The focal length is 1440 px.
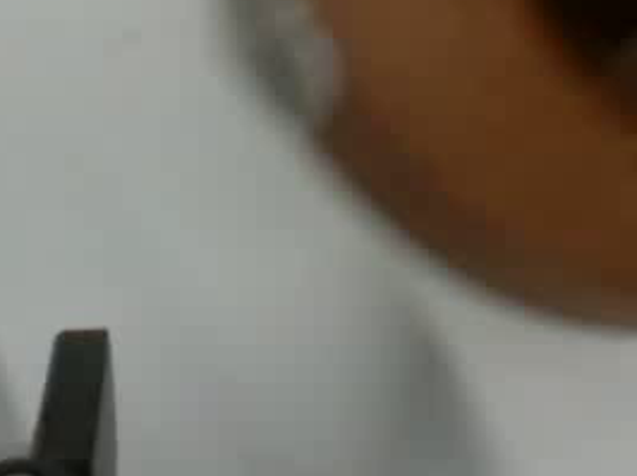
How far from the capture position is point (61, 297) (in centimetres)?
23.1

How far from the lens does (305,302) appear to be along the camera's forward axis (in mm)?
251

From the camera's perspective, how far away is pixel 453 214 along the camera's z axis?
0.258 meters

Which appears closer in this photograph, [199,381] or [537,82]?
[199,381]

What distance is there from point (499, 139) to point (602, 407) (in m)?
0.051

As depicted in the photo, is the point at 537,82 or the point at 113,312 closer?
the point at 113,312

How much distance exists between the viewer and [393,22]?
0.270m

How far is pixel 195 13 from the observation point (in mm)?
270

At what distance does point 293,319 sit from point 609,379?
62 millimetres

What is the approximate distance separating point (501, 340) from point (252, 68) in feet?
0.221

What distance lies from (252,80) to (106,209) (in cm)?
4.3

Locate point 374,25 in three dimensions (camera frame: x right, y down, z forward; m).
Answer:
(0.010, -0.039, 0.268)

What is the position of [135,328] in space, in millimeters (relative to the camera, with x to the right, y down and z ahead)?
(-30, 15, 235)

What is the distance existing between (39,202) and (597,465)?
107mm

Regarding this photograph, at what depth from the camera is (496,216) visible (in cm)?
25.8

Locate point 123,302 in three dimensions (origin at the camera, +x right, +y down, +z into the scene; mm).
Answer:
(-32, 11, 236)

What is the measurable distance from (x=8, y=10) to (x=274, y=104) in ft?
0.170

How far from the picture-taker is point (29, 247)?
23.3cm

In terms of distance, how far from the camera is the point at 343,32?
26.3 cm

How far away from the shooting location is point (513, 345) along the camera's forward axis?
0.265m
